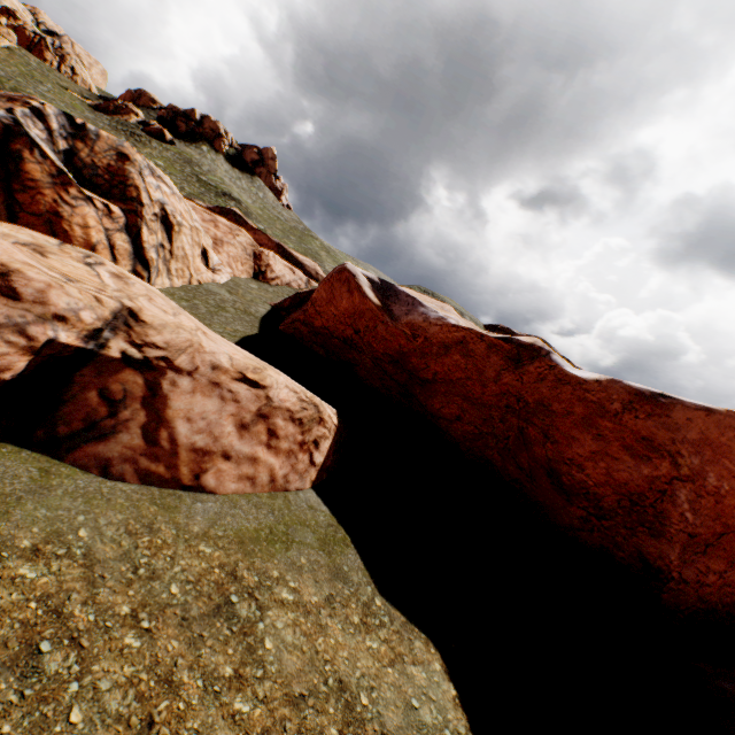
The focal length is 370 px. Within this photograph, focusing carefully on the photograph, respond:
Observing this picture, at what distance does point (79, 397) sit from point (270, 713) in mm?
7796

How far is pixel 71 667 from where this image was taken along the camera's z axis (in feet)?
18.3

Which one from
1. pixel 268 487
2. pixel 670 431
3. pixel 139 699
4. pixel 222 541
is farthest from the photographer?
pixel 670 431

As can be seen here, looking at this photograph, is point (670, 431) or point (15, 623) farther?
point (670, 431)

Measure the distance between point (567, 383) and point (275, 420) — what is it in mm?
11282

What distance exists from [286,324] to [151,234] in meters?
8.36

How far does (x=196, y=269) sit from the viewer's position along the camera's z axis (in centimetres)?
2327

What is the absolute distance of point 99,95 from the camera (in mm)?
62812

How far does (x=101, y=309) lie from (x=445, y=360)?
13388 millimetres

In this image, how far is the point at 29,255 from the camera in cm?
922

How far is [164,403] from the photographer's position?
31.8 feet

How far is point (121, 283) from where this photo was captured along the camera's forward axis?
11.2m

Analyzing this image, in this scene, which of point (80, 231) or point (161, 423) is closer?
point (161, 423)

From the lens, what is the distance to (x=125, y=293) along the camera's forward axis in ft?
35.3

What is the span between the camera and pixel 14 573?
6.18 metres

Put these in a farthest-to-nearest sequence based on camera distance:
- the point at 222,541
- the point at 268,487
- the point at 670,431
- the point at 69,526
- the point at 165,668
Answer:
the point at 670,431, the point at 268,487, the point at 222,541, the point at 69,526, the point at 165,668

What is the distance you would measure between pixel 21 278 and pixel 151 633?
25.7 feet

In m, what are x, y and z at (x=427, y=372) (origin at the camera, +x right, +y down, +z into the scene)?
(2.99, 0.26, 18.25)

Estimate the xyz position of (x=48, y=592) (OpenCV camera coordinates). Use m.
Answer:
(-5.39, 3.80, 6.22)

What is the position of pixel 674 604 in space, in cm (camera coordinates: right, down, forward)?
(1217, 940, 1456)

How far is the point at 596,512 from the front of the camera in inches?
592

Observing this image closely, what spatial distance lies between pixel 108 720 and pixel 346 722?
12.7ft

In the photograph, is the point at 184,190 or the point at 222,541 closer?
the point at 222,541
